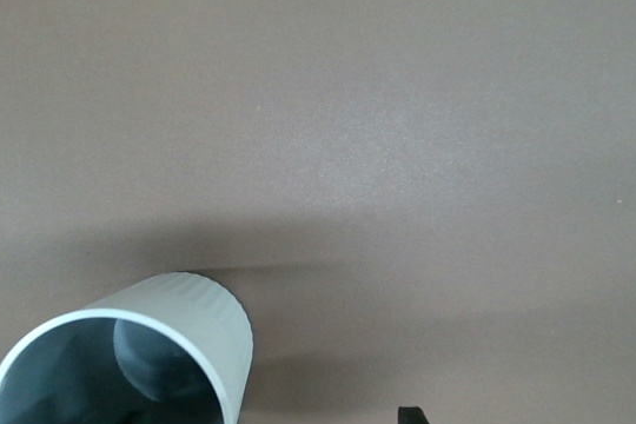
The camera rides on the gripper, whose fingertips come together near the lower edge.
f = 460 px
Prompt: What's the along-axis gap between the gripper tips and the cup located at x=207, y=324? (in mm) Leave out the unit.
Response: 20

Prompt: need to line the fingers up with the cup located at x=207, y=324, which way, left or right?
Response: left

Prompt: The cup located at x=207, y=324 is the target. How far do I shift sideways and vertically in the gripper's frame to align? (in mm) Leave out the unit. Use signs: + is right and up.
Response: [-27, 30]

